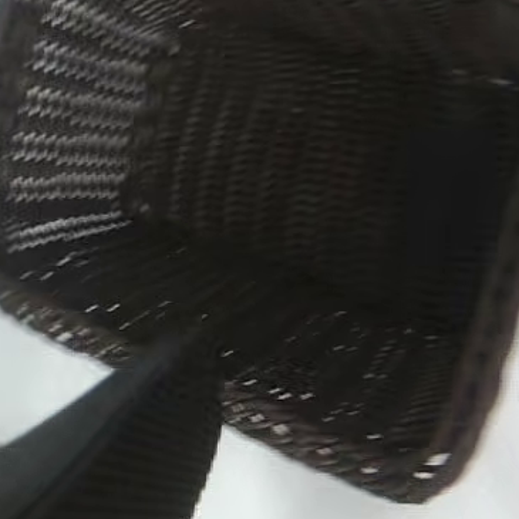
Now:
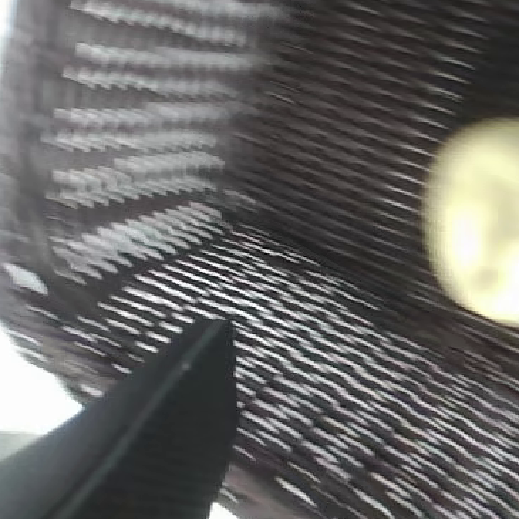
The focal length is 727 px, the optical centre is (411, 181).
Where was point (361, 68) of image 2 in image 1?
[215, 109]
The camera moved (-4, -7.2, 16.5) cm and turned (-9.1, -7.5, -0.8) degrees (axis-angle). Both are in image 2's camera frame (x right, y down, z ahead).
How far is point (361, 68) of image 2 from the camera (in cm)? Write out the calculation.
Same point in image 1: (215, 109)
Lens distortion: small
With the camera's turn undone = (215, 109) rotated by (9.1, 7.5, 0.8) degrees = (312, -9)
Shift in y = -9 - 68 = -77 px
Pixels from centre = -9 - 181 = -190 px
Depth = (focal length · move down - pixels from centre · move ahead) / shift = (727 · (-7.2) - (-190) · 16.5) / (-77) = (-5234.4 - (-3135)) / (-77) = -2099.4 / (-77) = 27.3 cm
